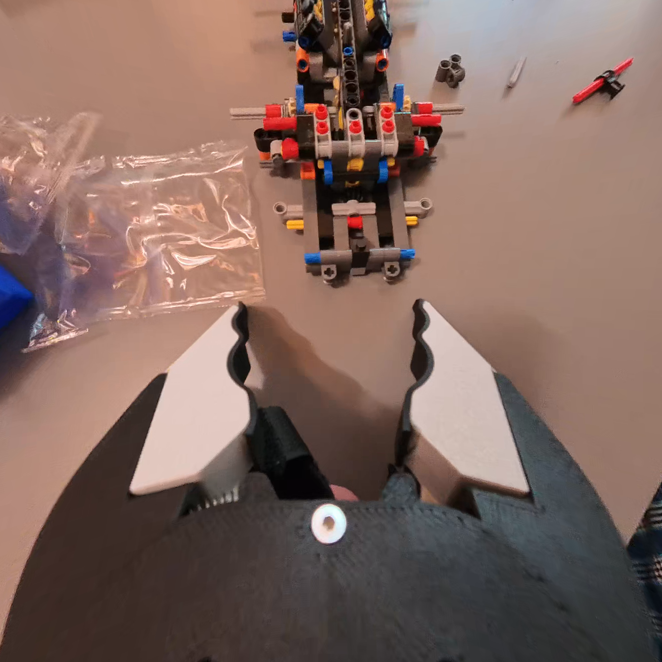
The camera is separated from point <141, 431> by 0.069 m.
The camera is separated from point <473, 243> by 0.158 m.
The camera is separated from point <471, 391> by 0.081 m.
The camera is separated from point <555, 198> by 0.162 m.
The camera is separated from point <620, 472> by 0.132 m.
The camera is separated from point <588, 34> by 0.186 m.
